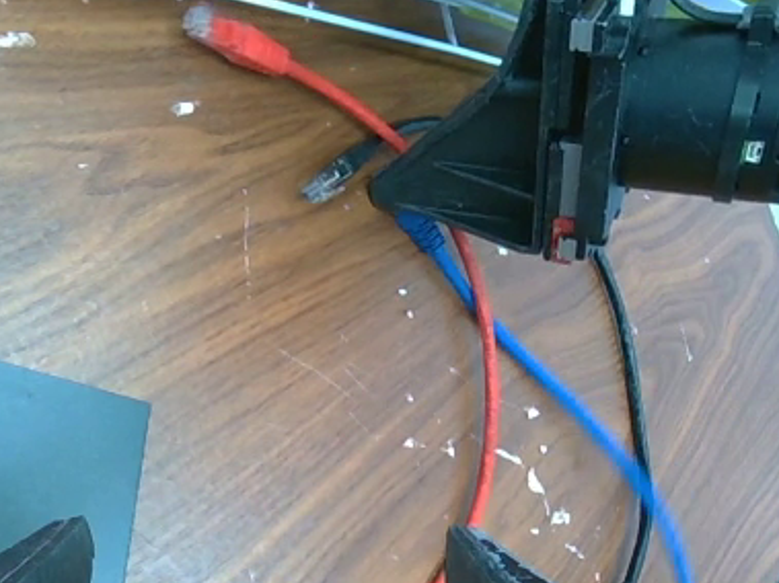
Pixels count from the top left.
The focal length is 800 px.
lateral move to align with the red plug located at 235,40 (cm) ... left by 1.8
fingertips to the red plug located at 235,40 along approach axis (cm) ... 22.5
